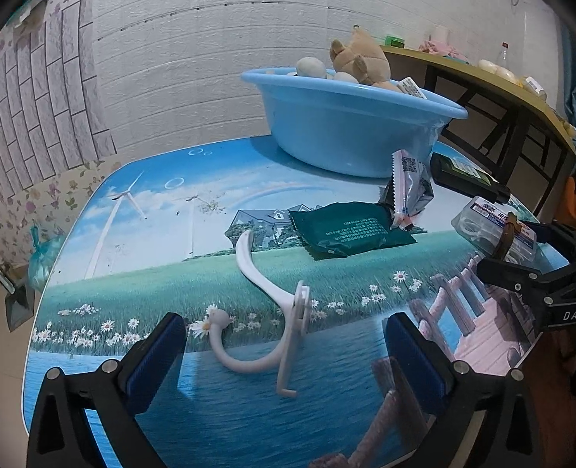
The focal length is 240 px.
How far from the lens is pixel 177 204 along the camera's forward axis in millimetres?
192

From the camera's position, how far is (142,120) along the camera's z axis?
1.845 ft

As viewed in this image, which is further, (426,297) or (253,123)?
(253,123)

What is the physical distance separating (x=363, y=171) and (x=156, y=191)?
7.97 inches

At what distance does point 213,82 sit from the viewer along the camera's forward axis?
1.840ft

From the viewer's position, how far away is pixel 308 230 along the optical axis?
0.505 ft

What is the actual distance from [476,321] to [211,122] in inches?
29.75

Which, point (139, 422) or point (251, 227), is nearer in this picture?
point (139, 422)

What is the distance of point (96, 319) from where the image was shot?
10.6 cm

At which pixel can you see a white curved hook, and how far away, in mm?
[284, 299], 124 mm

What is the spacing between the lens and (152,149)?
0.636 m

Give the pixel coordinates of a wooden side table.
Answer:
(516, 100)

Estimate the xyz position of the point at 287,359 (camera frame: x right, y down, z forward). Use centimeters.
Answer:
(0.0, 5.8, 10.0)

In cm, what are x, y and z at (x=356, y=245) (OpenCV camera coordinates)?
(4.3, 0.7, 14.6)

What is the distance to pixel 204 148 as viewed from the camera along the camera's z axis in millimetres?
288

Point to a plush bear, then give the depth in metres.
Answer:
[364,61], 0.152 metres

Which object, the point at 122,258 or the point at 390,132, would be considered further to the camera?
the point at 390,132

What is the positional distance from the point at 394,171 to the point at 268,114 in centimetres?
14.1

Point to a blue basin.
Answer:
[353, 119]

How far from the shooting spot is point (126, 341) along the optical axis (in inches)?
3.90

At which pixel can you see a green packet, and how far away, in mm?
[349,230], 152 mm

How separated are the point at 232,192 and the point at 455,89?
2.812ft
